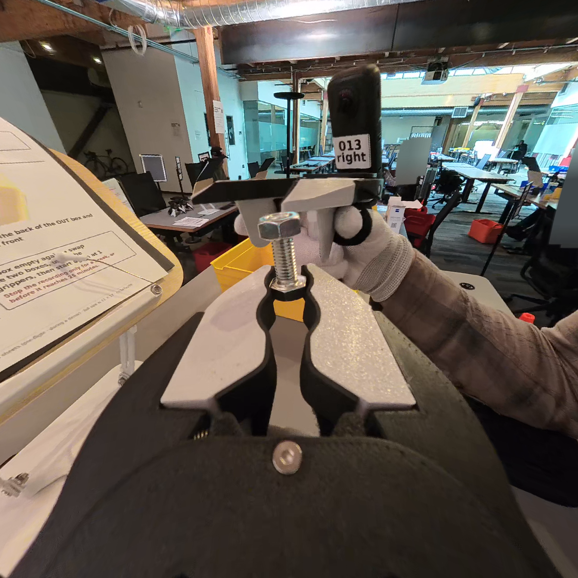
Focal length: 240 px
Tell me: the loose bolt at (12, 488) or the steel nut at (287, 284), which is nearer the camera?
the steel nut
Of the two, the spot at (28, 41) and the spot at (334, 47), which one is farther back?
the spot at (28, 41)
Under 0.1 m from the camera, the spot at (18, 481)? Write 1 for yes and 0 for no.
0
